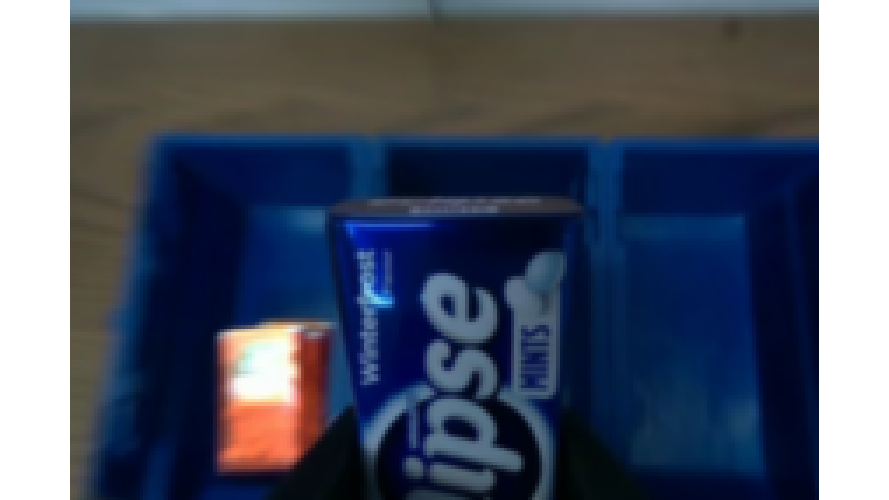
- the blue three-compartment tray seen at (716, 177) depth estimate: 230 millimetres
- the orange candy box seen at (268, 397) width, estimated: 50 millimetres
